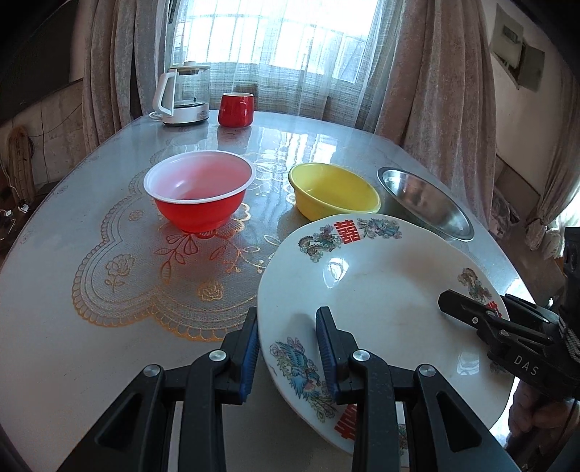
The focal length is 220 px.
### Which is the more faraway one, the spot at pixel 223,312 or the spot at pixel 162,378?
the spot at pixel 223,312

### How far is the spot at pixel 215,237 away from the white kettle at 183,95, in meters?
0.825 m

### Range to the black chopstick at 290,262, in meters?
no black chopstick in view

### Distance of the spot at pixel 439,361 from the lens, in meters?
0.129 m

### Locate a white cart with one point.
white cart not found

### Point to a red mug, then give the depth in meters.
235,109, 0.437 m

